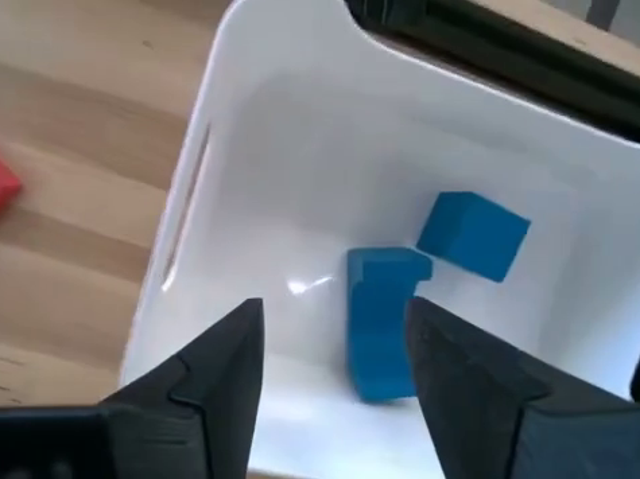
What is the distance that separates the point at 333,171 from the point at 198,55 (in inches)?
3.09

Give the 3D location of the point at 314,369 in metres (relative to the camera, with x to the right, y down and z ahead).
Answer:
(-0.003, 0.063, 0.213)

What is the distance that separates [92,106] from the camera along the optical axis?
18.4 centimetres

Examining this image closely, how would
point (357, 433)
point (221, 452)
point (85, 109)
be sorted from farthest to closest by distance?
point (85, 109) → point (357, 433) → point (221, 452)

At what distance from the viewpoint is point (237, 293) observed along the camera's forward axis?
0.204m

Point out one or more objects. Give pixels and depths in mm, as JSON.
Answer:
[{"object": "white bin", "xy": [262, 158], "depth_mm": 196}]

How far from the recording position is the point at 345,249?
0.210 metres

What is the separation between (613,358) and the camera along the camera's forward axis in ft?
0.639

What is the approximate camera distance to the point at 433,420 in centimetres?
9.0

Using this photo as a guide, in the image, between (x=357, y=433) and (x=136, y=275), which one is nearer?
(x=357, y=433)

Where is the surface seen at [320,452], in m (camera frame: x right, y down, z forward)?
(0.000, 0.071, 0.144)

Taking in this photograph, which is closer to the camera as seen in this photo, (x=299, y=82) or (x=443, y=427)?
(x=443, y=427)

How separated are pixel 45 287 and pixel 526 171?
0.762 feet

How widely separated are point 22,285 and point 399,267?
16.7 centimetres

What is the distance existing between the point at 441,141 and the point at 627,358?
122 mm

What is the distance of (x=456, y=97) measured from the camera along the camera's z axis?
0.563 ft

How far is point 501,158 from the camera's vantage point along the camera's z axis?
0.215 m

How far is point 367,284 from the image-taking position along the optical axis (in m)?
0.193
